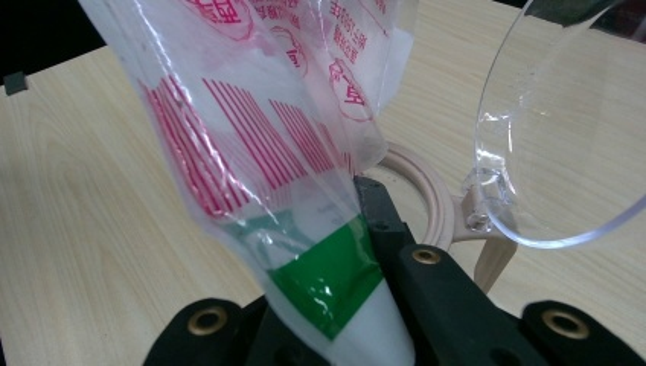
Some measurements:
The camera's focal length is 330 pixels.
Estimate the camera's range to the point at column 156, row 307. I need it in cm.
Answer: around 20.8 centimeters
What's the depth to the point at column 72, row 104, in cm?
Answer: around 35.5 centimeters
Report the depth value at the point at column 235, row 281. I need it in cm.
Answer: around 21.6 centimeters
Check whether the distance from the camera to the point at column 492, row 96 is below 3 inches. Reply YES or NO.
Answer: NO
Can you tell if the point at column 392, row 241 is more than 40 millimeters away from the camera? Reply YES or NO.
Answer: YES
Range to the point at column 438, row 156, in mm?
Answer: around 273 millimeters
